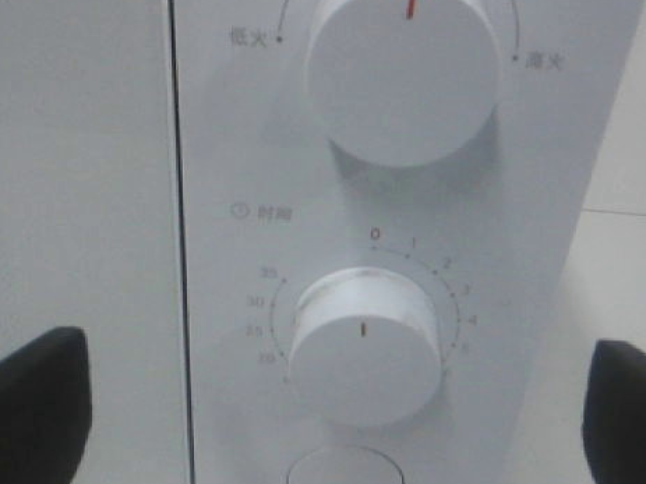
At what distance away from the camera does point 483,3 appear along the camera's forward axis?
13.5cm

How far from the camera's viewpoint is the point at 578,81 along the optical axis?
144 millimetres

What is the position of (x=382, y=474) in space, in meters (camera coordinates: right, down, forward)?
(0.018, 0.069, 0.212)

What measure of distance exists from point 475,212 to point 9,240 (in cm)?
11.3

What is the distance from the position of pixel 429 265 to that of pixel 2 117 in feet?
0.338

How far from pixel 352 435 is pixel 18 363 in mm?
120

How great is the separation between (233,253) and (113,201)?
30 millimetres

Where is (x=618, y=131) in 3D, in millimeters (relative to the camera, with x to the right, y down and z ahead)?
(243, -91, 565)

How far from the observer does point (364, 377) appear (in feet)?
0.556

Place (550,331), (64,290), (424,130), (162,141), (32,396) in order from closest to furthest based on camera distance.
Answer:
(32,396)
(424,130)
(162,141)
(64,290)
(550,331)

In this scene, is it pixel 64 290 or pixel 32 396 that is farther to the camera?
pixel 64 290

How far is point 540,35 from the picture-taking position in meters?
0.139

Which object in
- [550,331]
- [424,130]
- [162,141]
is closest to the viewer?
[424,130]

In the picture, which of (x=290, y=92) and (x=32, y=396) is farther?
(x=290, y=92)

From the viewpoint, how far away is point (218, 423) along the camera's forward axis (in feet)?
0.668

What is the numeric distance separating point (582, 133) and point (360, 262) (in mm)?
59

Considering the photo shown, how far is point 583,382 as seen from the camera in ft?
1.060

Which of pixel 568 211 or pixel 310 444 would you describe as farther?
pixel 310 444

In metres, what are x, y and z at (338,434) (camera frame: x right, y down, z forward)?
(0.004, 0.055, 0.203)

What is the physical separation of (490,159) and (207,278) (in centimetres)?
7.5

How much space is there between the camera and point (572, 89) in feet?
0.476

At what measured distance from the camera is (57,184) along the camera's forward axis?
16.4 centimetres

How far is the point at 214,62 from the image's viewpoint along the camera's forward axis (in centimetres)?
14.5
